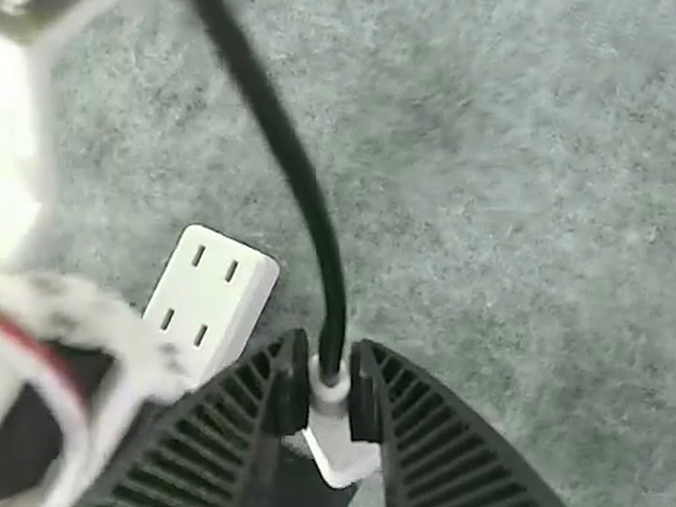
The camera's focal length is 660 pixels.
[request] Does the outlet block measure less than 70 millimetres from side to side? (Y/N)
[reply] Y
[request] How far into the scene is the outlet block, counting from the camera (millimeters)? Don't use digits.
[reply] two hundred sixteen millimetres
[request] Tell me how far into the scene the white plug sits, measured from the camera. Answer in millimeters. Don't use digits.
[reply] one hundred thirty-six millimetres
